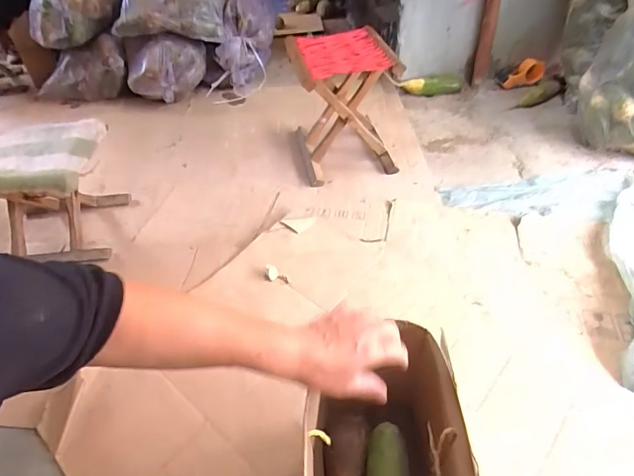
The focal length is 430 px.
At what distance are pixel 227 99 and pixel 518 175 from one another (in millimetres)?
1144

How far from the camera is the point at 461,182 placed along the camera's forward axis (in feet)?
4.056

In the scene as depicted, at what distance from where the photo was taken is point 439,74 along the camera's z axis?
1.661m

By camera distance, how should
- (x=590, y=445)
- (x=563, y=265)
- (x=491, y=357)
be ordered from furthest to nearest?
1. (x=563, y=265)
2. (x=491, y=357)
3. (x=590, y=445)

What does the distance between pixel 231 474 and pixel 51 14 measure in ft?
5.621

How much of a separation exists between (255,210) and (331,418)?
643 mm

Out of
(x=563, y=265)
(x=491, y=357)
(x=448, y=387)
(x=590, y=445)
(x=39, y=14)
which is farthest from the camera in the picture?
(x=39, y=14)

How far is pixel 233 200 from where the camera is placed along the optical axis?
122.3 cm

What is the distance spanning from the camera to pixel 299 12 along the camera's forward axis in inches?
103.13

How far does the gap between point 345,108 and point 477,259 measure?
539 millimetres

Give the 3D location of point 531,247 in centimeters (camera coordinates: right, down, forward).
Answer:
(50.5, 2.2, 100.7)

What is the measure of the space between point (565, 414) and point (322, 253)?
0.559 m

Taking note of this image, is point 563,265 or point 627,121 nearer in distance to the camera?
point 563,265

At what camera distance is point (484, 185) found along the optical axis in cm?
120.3

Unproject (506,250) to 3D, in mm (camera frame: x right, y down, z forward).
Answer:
(447, 28, 1003)

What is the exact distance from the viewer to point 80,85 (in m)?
1.807

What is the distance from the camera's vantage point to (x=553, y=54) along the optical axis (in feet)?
5.166

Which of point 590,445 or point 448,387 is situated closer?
point 448,387

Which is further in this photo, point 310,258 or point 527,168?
point 527,168

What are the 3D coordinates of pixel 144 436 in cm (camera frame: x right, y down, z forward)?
(-29.0, 33.3, 71.8)

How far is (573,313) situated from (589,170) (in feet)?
1.808

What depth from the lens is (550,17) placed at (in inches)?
58.13

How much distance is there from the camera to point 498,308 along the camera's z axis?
0.872 m
